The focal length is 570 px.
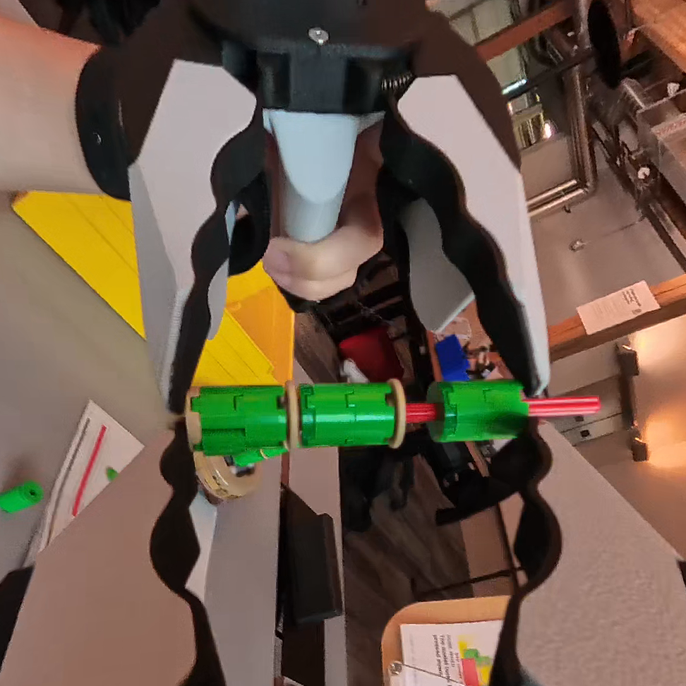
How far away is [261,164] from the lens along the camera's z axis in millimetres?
178

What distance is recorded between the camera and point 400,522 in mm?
3617

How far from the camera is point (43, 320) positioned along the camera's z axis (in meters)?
0.49

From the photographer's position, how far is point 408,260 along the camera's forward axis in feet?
0.68

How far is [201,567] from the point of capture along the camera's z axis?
511 mm

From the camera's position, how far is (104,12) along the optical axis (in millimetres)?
2057

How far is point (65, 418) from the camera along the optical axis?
0.46 m

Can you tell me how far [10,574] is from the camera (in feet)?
0.27
